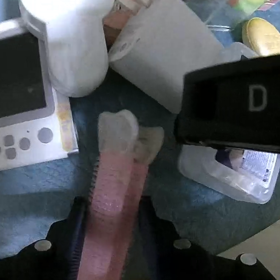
**In this photo, does pixel [2, 0] lie less than 0.2 metres from the point the shot was taken from?**
yes

**Checking: how far is pixel [68, 145] from the white handheld game console seen at [13, 101] in metres? A rough figure will do. Number only.**
0.04

**the depth at pixel [51, 193] in metres? A rough figure will do. Number only.**
0.12

**Measure the straight-line distance from pixel [2, 0] to pixel [12, 38]. Give it in metres. A rough figure will do. Number only.**
0.05

**Check whether the distance from the camera to the white handheld game console seen at [13, 101] exceeds 0.07 metres.**
yes

